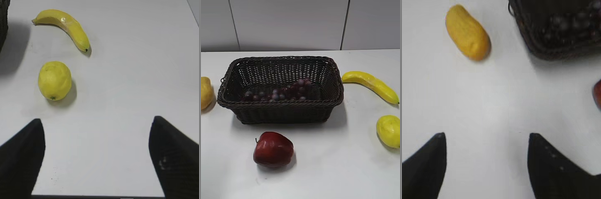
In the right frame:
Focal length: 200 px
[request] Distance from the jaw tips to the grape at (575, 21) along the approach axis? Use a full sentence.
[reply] The forward offset of the grape at (575, 21) from the gripper's fingertips along the gripper's pointing direction is 28.7cm.
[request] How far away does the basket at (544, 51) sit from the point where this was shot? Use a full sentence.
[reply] In camera coordinates, the basket at (544, 51) has a depth of 29.4cm.
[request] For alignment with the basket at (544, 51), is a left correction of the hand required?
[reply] Nope
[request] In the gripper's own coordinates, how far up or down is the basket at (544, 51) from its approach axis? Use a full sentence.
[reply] In the gripper's frame, the basket at (544, 51) sits relative to its pointing line, up or down, at 2.2cm up.
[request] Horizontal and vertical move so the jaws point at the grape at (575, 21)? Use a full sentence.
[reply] The in-plane displacement between the gripper axis and the grape at (575, 21) amounts to 16.2cm to the right and 6.0cm up.
